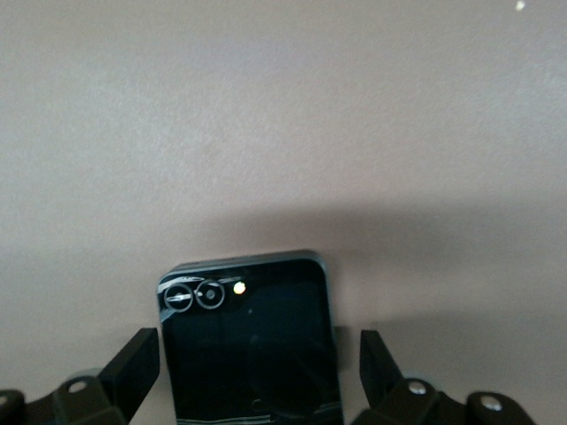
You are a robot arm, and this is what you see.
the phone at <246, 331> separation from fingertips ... 2.7 centimeters
